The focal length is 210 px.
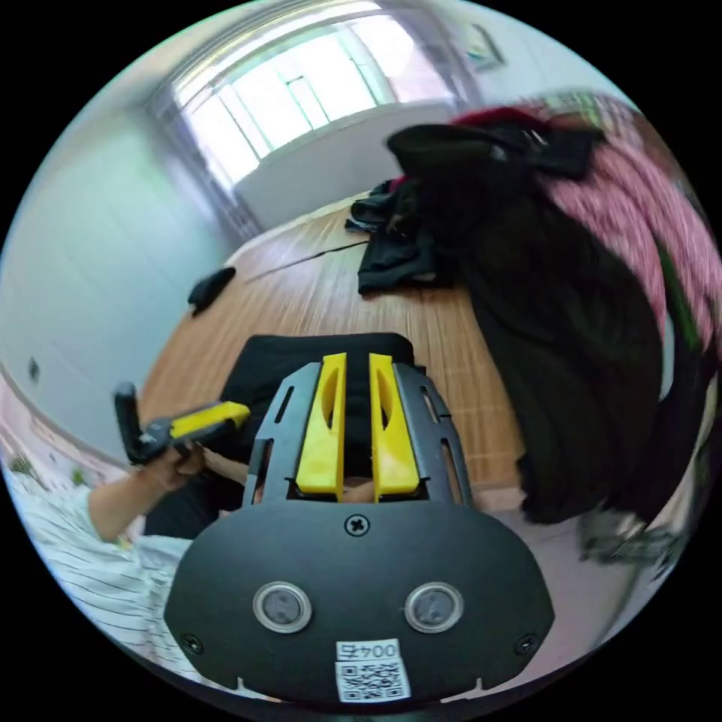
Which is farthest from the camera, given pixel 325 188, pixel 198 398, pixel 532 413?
pixel 325 188

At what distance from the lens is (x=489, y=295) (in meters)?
0.339

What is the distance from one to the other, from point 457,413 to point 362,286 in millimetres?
396

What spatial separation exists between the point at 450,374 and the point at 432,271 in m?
0.253

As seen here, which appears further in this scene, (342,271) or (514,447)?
(342,271)

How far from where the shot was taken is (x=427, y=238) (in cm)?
47.0

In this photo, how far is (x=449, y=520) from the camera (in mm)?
44

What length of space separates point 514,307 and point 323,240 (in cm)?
91.4

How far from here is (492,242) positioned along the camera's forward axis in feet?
0.992

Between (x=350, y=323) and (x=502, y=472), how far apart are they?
0.434 metres

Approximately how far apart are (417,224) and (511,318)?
1.314 feet

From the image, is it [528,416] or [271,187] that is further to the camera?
[271,187]

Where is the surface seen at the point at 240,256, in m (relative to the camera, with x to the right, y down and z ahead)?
(-1.035, -0.926, 1.455)

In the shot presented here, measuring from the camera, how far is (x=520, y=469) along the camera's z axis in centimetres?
22.5

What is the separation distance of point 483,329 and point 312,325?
41.8 cm

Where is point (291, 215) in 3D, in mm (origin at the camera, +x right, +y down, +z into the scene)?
(-816, -1723, 1955)

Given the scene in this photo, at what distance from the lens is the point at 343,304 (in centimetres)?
55.6

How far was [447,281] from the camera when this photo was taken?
457 mm

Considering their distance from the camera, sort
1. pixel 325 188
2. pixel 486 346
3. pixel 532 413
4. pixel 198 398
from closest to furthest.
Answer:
1. pixel 532 413
2. pixel 486 346
3. pixel 198 398
4. pixel 325 188

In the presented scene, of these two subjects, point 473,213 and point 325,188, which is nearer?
point 473,213

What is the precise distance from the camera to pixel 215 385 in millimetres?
569

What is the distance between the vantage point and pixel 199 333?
882 millimetres

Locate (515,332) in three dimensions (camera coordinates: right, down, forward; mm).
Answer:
(258, -59, 297)
